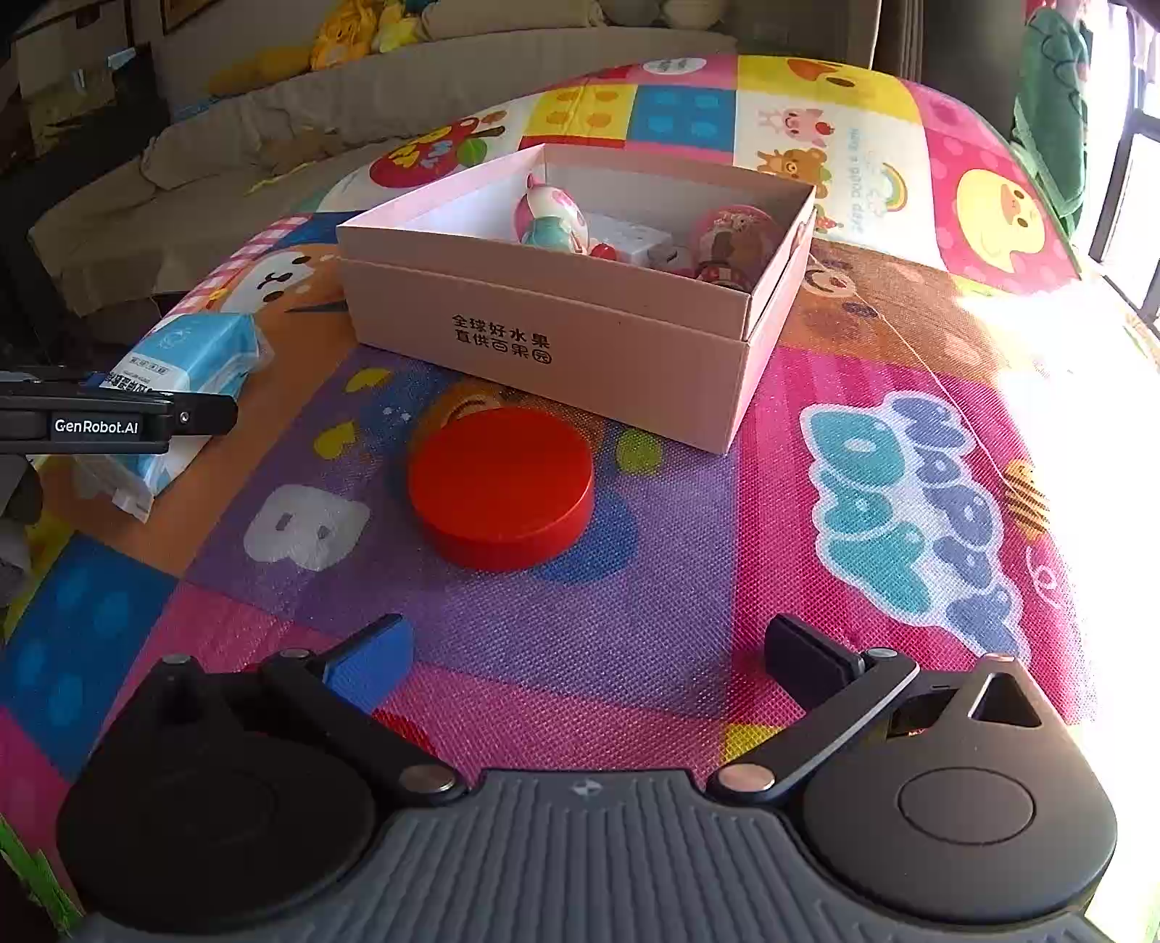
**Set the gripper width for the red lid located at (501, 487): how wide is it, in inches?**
roughly 2.4 inches

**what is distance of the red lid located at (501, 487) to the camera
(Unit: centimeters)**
roughly 17.4 centimeters

